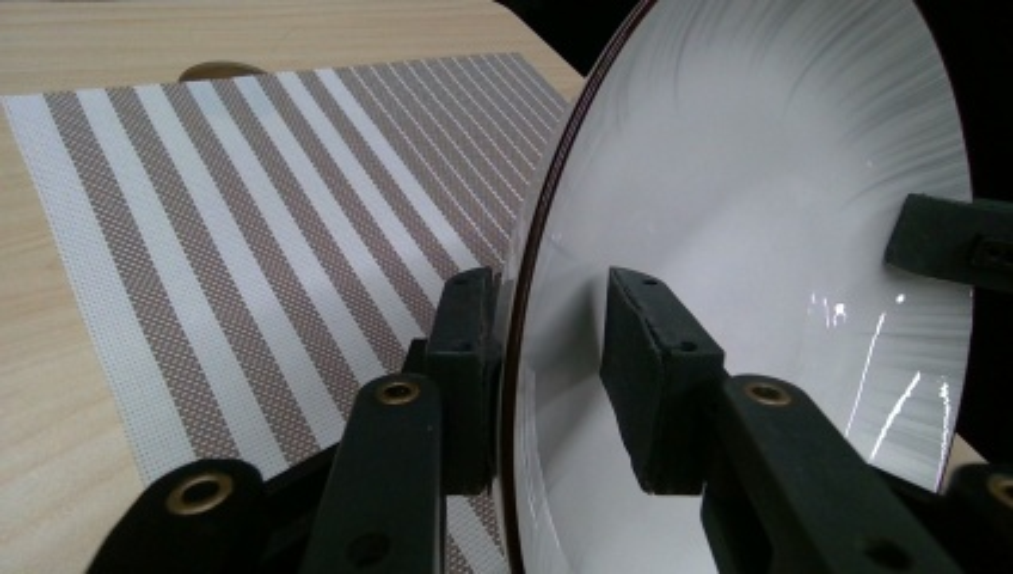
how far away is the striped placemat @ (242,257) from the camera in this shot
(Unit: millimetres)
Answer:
About 212 millimeters
